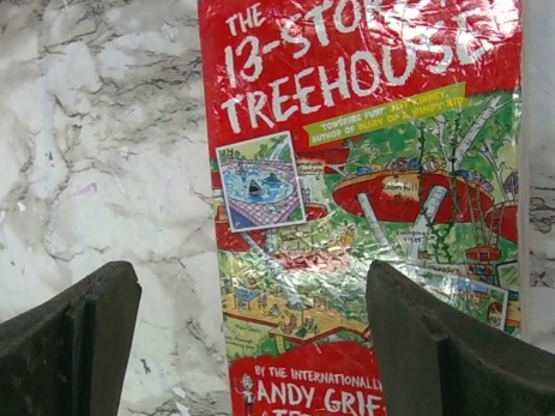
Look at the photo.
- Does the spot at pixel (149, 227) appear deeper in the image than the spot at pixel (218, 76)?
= Yes
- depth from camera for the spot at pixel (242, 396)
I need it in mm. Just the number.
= 243
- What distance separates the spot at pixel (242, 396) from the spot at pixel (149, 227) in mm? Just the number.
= 101
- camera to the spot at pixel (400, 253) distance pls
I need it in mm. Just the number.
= 195
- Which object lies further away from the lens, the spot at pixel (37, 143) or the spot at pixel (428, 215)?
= spot at pixel (37, 143)
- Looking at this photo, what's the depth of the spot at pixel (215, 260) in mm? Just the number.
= 261
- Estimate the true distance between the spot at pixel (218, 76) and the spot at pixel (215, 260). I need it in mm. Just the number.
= 91
